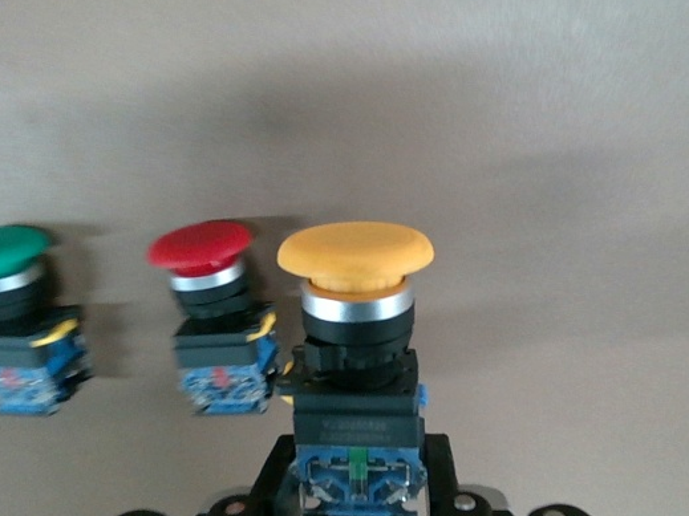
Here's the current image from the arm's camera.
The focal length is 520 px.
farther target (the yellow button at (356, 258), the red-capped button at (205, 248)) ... The red-capped button
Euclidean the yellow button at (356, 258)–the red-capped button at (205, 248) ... 3.7 inches
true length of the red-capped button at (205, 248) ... 1.5 inches
